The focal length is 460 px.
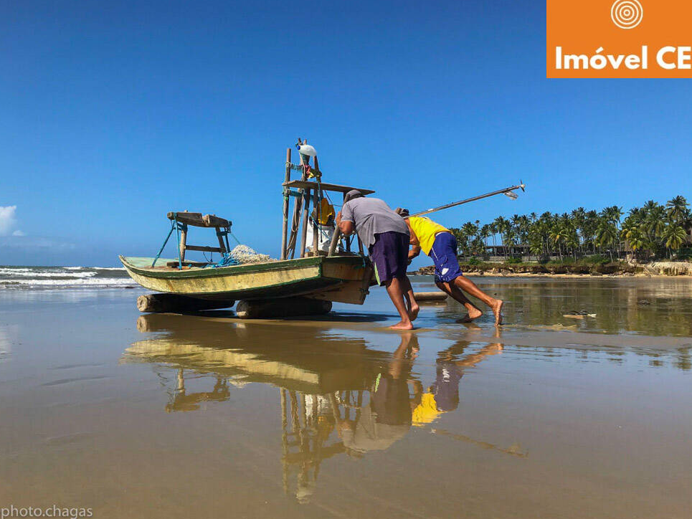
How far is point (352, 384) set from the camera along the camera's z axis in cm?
334

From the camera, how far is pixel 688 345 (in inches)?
195

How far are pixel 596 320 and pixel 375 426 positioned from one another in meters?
6.52

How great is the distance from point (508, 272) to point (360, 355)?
240 feet

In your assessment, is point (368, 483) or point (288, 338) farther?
point (288, 338)

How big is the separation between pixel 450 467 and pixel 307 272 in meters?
5.80

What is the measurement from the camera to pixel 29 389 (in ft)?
10.9

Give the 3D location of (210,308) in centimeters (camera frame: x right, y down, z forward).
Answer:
(-333, 121, 1134)

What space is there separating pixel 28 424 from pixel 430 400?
7.56 ft

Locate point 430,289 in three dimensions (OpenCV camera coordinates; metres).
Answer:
(4.52, 1.64, 24.80)

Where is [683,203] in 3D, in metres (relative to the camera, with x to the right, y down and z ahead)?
(53.72, -8.84, 74.26)

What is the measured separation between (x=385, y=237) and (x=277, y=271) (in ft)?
7.42

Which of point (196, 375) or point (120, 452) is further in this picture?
point (196, 375)

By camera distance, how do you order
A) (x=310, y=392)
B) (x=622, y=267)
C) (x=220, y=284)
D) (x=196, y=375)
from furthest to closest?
(x=622, y=267)
(x=220, y=284)
(x=196, y=375)
(x=310, y=392)

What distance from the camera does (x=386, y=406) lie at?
2.77 meters

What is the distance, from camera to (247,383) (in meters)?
3.42

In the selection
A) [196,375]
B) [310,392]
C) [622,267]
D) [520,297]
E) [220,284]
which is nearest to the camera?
[310,392]

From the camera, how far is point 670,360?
4.09m

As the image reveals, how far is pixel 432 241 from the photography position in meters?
7.17

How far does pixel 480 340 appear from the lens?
17.9 ft

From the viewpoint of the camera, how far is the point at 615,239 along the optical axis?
80.2 metres

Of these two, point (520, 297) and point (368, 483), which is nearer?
point (368, 483)

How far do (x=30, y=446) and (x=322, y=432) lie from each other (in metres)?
1.39
